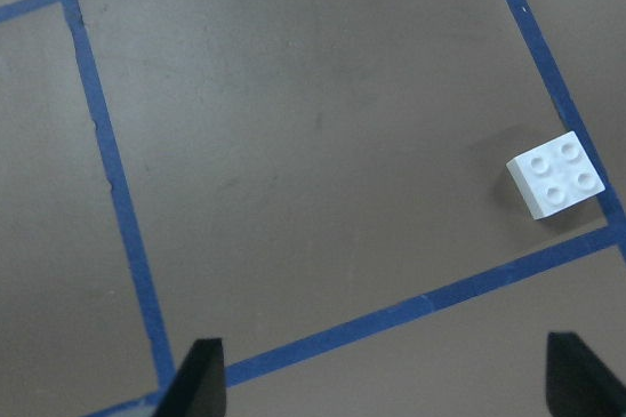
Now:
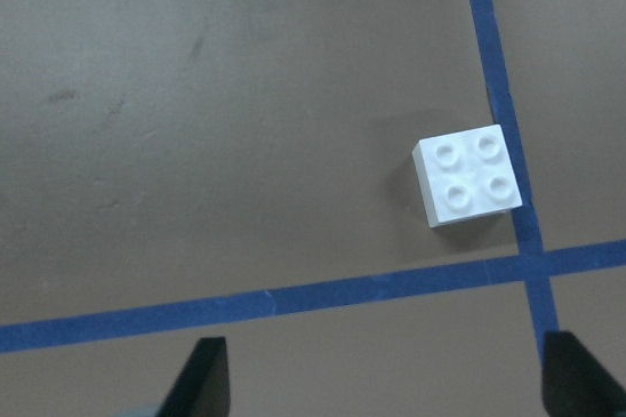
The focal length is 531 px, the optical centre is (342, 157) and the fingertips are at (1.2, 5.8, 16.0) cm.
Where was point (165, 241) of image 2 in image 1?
[336, 274]
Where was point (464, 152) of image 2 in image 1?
[551, 159]
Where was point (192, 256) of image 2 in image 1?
[360, 281]
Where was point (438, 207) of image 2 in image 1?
[541, 205]
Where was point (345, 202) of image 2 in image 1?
[464, 215]
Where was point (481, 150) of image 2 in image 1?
[564, 154]
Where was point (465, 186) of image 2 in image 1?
[559, 185]
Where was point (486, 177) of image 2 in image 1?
[573, 175]
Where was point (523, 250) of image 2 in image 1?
[611, 221]
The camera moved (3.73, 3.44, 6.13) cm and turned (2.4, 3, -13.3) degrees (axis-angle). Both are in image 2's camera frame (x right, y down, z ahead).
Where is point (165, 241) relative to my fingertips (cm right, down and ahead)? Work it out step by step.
In image 1: (336, 274)
Lens distortion: small
Corrected for the turn = (336, 274) rotated by (-2.4, -3, 13.3) degrees = (278, 290)
Shift in x = 278 − 165 = 113 px
Pixels from centre = 278 − 342 = -64 px
Depth = (focal length × move right − pixels from centre × move ahead) / shift = (531 × 3.73 − (-64) × 6.13) / 113 = (1980.63 − (-392.32)) / 113 = 2372.95 / 113 = 21.0 cm
Right of the camera = (x − centre x) × depth / focal length = (165 − 342) × 21.0 / 531 = -7.0 cm
Down from the camera = (y − centre y) × depth / focal length = (241 − 157) × 21.0 / 531 = 3.3 cm
Offset = (right, down, depth) − fingertips = (-7.0, 3.3, 21.0) − (1.2, 5.8, 16.0) = (-8.2, -2.5, 5.0) cm
Would closing now pinch that exact spot? no
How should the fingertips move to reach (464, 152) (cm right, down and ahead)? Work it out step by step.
In image 1: (551, 159)
Lens distortion: small
Corrected for the turn = (551, 159) rotated by (-2.4, -3, 13.3) degrees = (512, 225)
Shift in y = 225 − 152 = 73 px
Pixels from centre = 225 − 157 = 68 px
Depth = (focal length × move down − pixels from centre × move ahead) / shift = (531 × 3.44 − 68 × 6.13) / 73 = (1826.64 − 416.84) / 73 = 1409.8 / 73 = 19.3 cm
Right of the camera = (x − centre x) × depth / focal length = (464 − 342) × 19.3 / 531 = 4.4 cm
Down from the camera = (y − centre y) × depth / focal length = (152 − 157) × 19.3 / 531 = -0.2 cm
Offset = (right, down, depth) − fingertips = (4.4, -0.2, 19.3) − (1.2, 5.8, 16.0) = (3.2, -6.0, 3.3) cm
Would closing now pinch that exact spot? no
